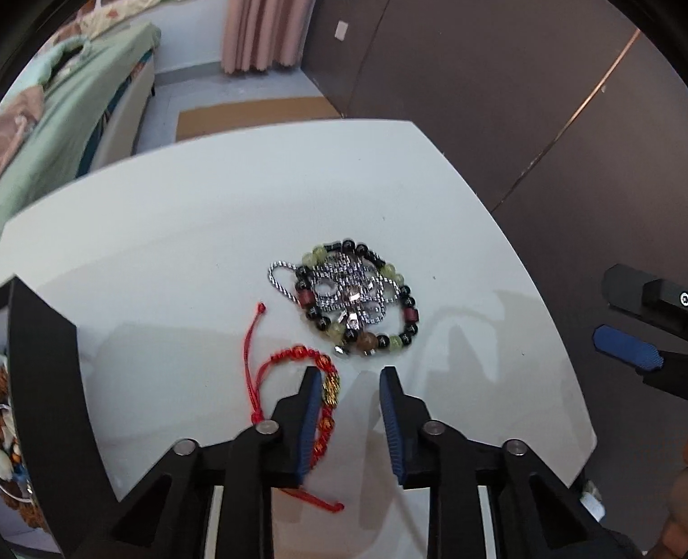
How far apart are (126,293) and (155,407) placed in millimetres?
64

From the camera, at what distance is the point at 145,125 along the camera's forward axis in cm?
82.4

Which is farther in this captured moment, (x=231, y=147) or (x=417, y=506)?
(x=231, y=147)

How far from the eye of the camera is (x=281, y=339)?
129 mm

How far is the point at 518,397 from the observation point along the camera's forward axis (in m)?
0.138

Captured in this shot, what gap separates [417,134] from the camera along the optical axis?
0.820 ft

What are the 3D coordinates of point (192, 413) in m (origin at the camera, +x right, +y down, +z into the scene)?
(-0.069, 0.059, 0.101)

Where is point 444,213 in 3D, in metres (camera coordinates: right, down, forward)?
(0.076, -0.051, 0.198)

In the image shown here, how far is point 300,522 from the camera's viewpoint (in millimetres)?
87

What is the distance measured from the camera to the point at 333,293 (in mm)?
141

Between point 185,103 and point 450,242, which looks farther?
point 185,103

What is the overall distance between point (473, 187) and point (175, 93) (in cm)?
142.2

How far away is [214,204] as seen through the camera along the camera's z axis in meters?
0.158

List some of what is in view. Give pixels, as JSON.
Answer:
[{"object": "red bracelet", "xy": [325, 395]}]

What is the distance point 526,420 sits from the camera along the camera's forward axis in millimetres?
131

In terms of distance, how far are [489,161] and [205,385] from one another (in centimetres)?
65.9

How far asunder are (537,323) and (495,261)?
5.8 centimetres

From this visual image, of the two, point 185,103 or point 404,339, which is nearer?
point 404,339
